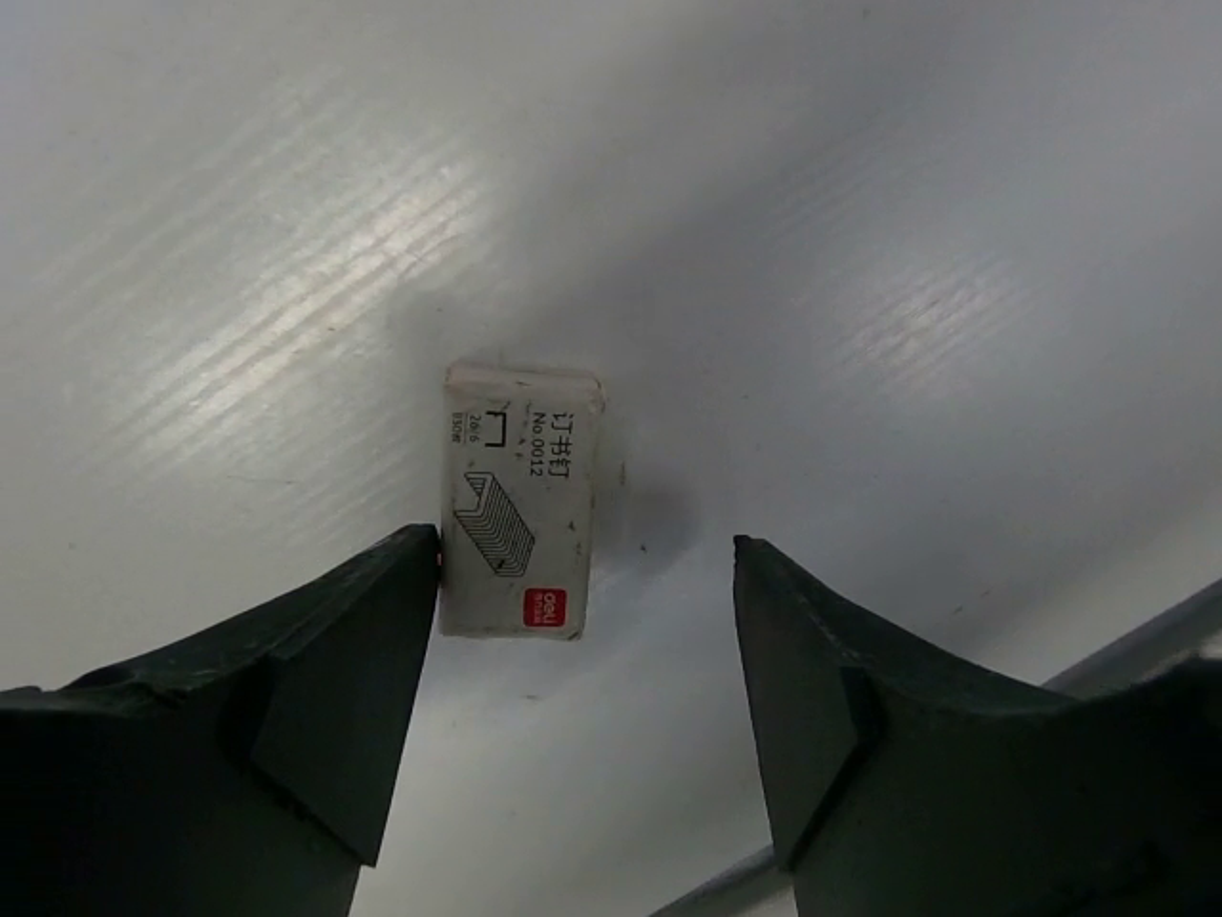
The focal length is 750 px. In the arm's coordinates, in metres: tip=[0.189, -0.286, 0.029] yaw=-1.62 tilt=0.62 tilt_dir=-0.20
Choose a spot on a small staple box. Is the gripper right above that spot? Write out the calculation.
Small staple box: at (520, 501)
Where the gripper would land: (580, 549)
Offset right in the image ≈ -0.012 m
Offset up in the image ≈ 0.010 m
Image right, in the arm's axes = (cos(yaw), sin(yaw)) = (cos(-1.62), sin(-1.62)) = (-0.049, -0.999)
Image up, in the arm's axes = (-sin(yaw), cos(yaw)) = (0.999, -0.049)
Move = offset right × image right + offset up × image up = -0.012 × (-0.049, -0.999) + 0.010 × (0.999, -0.049) = (0.011, 0.011) m
New position = tip + move = (0.189, -0.286) + (0.011, 0.011) = (0.200, -0.275) m
Length of the move = √(0.011² + 0.011²) = 0.016 m
Lined up (within 0.02 m)? 0.016 < 0.02, so yes
